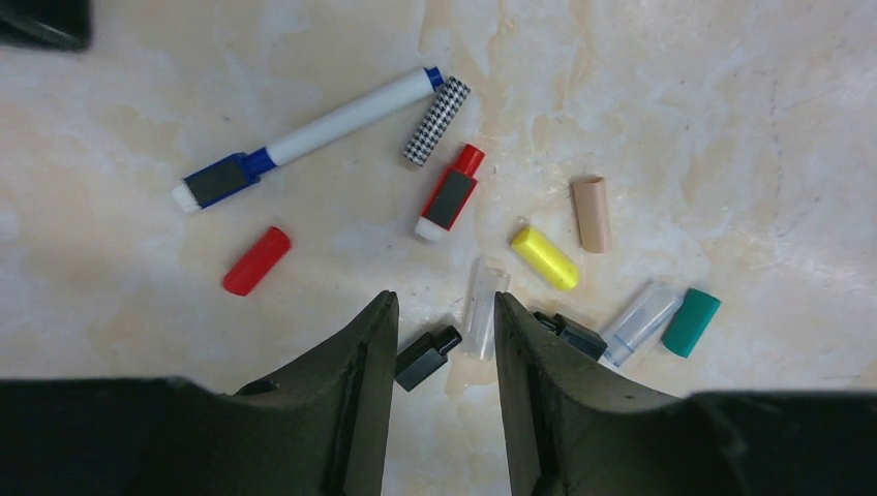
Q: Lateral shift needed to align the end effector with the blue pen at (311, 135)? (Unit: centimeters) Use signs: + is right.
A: -5.1
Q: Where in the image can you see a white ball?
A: white ball not visible
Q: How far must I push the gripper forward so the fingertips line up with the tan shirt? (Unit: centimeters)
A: tan shirt not visible
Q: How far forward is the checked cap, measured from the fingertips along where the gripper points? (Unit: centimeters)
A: 6.5
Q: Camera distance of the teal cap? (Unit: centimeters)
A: 20.0
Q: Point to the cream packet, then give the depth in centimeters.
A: no cream packet in this image
